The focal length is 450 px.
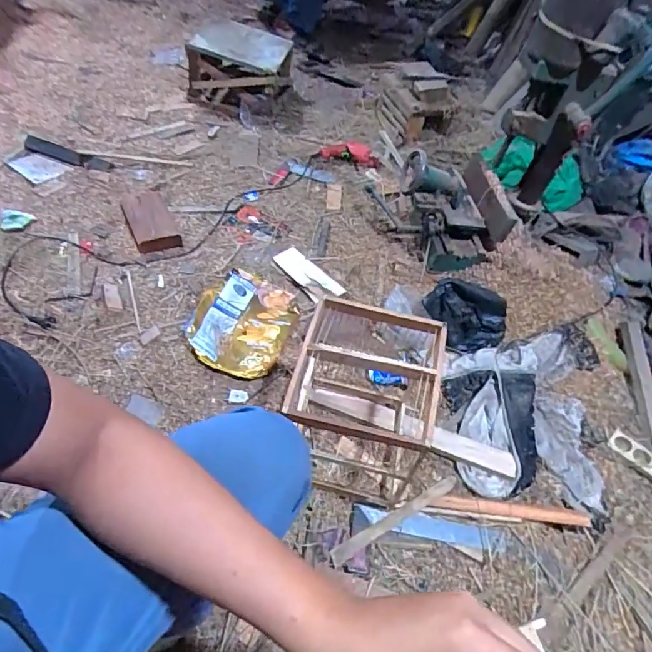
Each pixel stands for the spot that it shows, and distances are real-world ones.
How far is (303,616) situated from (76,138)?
1.532 metres

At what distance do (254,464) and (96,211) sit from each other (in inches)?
41.46

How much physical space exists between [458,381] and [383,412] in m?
0.188

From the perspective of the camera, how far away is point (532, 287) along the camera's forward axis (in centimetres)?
120.4

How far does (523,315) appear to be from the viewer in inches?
46.02

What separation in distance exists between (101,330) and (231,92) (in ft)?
3.477

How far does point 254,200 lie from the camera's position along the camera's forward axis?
138.3 centimetres

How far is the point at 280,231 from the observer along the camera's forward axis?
1.322 m

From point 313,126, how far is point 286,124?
0.106 metres

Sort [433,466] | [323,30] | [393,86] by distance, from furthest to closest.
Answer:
[323,30]
[393,86]
[433,466]

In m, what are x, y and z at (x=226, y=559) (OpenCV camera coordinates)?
(-0.067, 0.158, 0.305)

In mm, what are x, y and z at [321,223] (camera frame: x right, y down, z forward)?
(-13, -317, 1389)

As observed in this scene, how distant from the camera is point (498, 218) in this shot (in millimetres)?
1129

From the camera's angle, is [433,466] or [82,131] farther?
[82,131]

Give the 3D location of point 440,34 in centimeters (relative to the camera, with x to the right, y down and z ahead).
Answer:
(62.1, -157.5, 244.0)

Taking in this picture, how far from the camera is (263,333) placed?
108.6 cm

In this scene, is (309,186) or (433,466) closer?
(433,466)

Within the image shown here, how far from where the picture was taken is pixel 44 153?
4.214ft

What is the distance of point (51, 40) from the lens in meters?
1.636

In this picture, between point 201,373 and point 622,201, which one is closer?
point 201,373

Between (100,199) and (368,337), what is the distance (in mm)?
844

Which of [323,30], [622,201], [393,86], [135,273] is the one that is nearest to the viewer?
[135,273]

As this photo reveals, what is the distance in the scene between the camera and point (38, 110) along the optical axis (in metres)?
1.395
